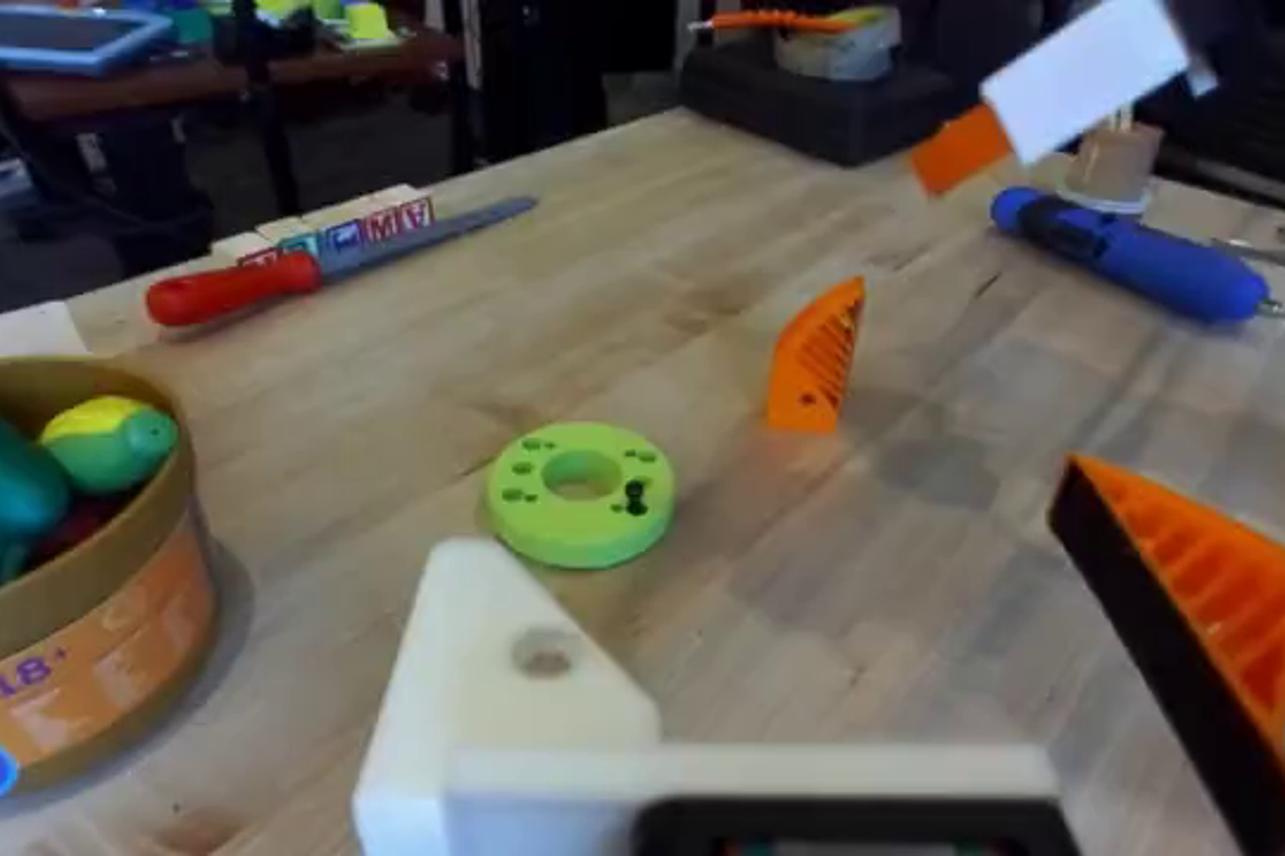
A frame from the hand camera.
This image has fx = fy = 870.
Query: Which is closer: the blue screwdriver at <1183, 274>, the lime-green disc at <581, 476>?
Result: Should be the lime-green disc.
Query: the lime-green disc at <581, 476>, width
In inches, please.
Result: 3.4 inches
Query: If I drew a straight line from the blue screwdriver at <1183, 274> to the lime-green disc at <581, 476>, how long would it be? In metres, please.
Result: I get 0.452 metres.
